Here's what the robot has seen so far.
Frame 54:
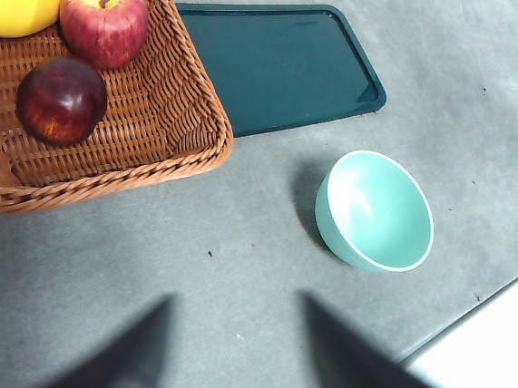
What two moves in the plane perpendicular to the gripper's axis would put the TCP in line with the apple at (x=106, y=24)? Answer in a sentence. 4 inches to the left and 4 inches up should do it.
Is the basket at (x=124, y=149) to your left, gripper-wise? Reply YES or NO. YES.
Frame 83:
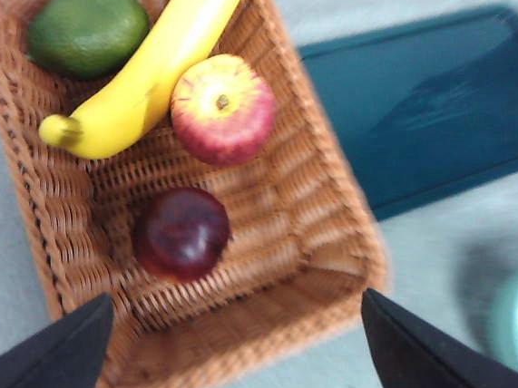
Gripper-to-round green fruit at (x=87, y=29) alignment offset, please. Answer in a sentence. Correction is 4 inches to the left and 3 inches up.
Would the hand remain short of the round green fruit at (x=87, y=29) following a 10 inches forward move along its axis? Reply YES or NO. NO.
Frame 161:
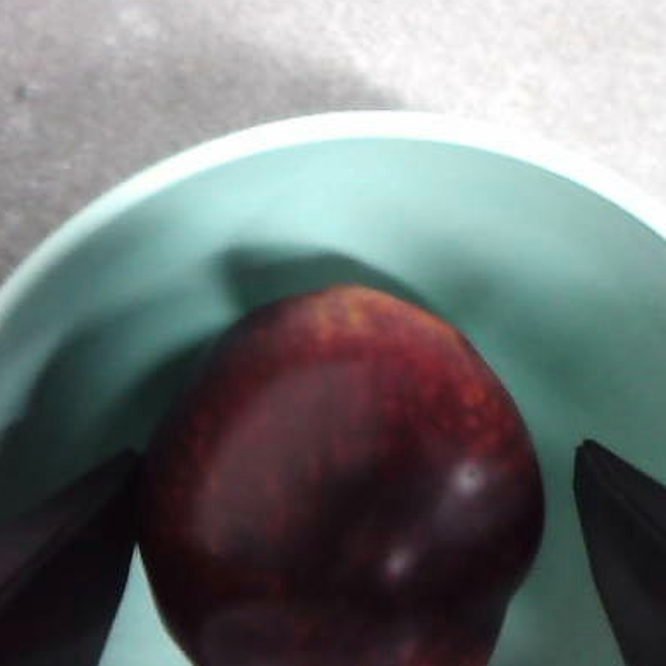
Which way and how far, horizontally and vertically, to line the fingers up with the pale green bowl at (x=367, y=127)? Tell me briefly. 0 inches to the left and 2 inches up.
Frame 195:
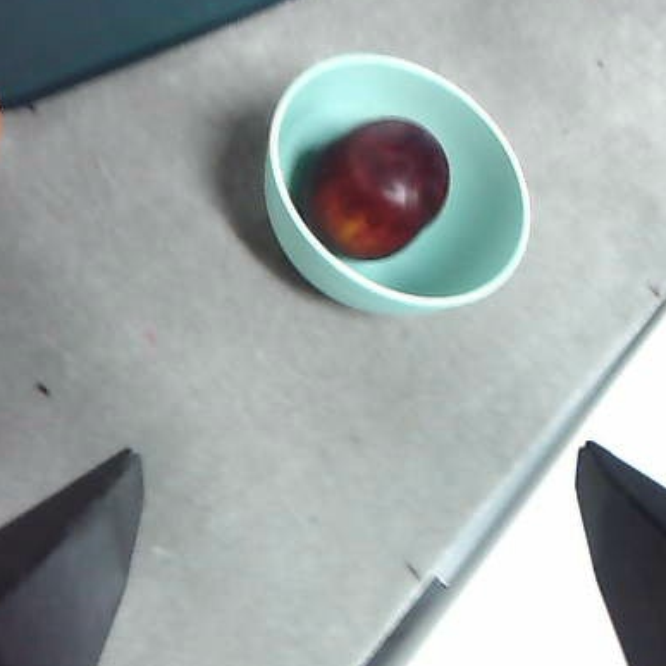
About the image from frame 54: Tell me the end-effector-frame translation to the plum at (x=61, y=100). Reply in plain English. 5 inches to the left, 1 inch up and 8 inches forward, gripper frame.
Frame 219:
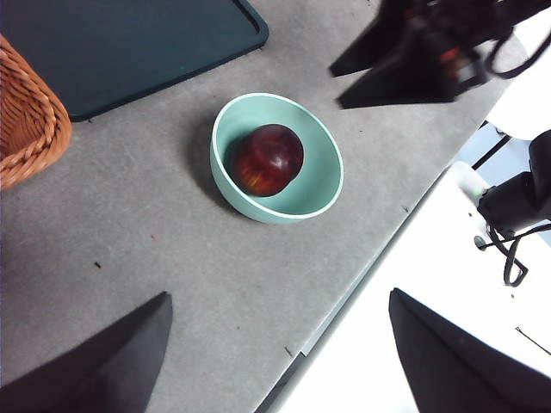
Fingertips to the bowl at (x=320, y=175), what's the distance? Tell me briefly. Approximately 10 inches.
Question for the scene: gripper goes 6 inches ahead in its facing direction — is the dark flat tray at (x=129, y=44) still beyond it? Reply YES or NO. YES.
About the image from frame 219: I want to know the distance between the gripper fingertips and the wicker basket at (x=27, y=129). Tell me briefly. 9 inches, roughly.
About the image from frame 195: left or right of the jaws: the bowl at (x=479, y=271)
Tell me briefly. The bowl at (x=479, y=271)? right.
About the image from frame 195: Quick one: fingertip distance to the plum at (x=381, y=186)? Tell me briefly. approx 8 inches
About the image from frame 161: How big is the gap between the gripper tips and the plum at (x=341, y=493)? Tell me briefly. Approximately 1 inch.
